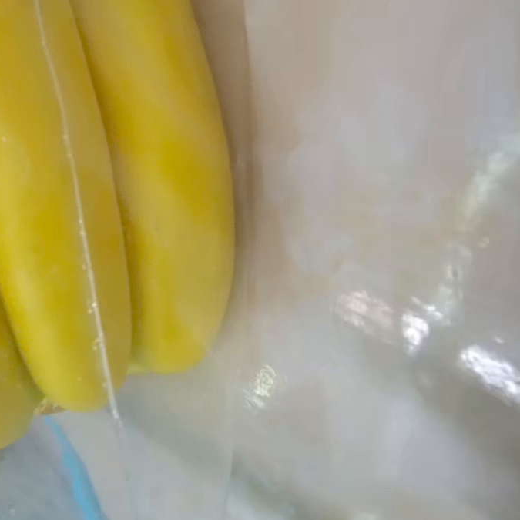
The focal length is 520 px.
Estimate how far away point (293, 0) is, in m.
0.115
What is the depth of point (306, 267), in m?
0.126
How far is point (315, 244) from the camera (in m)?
0.123
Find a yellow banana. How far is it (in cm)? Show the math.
Position in the image: (133, 8)
Opposite edges: (101, 109), (214, 87)
Size in pixels = sqrt((214 - 101)^2 + (109 - 87)^2) = 115 px
Physical size: about 2.7 cm
Depth = focal length * physical size / size in pixels = 520 * 2.7 / 115 = 12.2 cm
